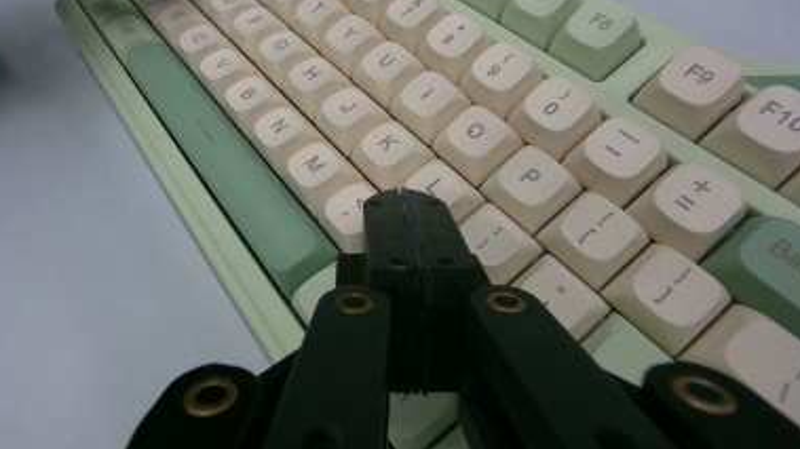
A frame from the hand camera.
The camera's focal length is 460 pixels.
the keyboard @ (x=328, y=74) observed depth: 14 centimetres
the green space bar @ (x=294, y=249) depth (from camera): 12 centimetres
